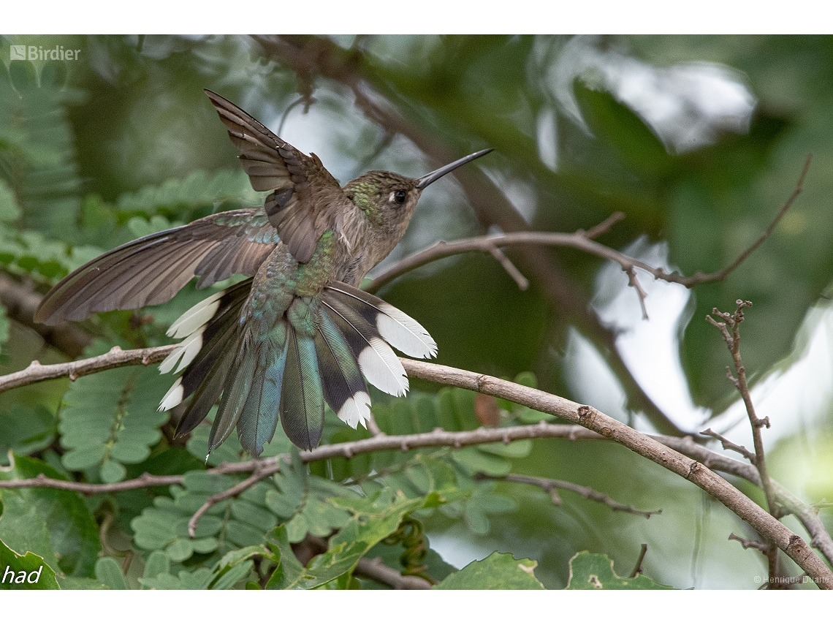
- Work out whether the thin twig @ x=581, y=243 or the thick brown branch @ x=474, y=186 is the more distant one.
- The thick brown branch is further away.
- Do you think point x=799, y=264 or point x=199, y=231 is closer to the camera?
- Closer: point x=199, y=231
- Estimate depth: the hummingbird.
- It's roughly 266 millimeters from the lens.
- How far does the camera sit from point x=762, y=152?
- About 370 millimeters.
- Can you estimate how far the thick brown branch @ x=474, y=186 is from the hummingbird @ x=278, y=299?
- Best guess: 162 millimeters.
